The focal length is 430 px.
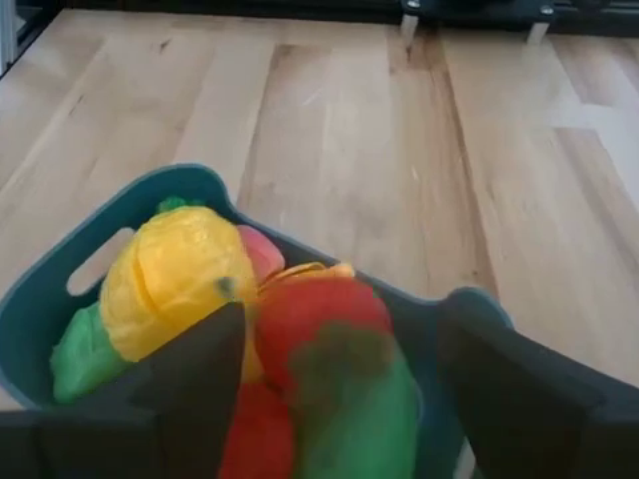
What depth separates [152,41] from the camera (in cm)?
35.1

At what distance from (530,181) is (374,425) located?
20.8 centimetres

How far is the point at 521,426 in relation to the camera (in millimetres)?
73

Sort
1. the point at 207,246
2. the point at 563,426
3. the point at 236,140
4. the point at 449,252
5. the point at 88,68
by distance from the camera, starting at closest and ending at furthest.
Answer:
the point at 563,426 < the point at 207,246 < the point at 449,252 < the point at 236,140 < the point at 88,68

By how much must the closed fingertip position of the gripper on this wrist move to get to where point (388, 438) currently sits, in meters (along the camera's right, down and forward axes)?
(0.011, 0.033, 0.004)

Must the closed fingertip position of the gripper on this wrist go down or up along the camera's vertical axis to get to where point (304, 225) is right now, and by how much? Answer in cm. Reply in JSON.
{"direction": "up", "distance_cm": 2.7}

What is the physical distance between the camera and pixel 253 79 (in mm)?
323

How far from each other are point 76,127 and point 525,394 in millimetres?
305

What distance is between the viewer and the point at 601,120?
307mm

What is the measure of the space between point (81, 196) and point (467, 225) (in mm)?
220

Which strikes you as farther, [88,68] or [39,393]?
[88,68]

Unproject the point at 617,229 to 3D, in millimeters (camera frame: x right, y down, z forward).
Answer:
(166, -6, 245)

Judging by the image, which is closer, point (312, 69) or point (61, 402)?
point (61, 402)

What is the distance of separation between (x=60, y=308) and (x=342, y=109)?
221 mm

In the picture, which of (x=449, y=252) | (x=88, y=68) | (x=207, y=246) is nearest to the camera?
(x=207, y=246)

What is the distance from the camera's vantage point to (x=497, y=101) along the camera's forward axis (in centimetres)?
31.6

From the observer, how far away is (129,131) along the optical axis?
0.28m

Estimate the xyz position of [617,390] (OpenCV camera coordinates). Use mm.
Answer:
(44, 22, 64)

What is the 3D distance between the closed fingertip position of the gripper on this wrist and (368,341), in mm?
12

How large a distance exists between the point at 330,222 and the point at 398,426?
139 mm

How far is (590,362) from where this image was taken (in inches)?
7.70

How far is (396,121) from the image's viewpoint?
0.974 ft

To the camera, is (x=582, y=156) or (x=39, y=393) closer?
(x=39, y=393)

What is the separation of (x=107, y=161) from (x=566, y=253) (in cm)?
27.0

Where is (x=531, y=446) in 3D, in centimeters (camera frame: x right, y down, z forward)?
(3.4, 3.4, 7.0)

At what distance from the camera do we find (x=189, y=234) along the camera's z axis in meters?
0.13

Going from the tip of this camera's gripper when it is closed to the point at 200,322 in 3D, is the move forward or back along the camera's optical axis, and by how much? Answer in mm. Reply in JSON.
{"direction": "back", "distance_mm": 19}
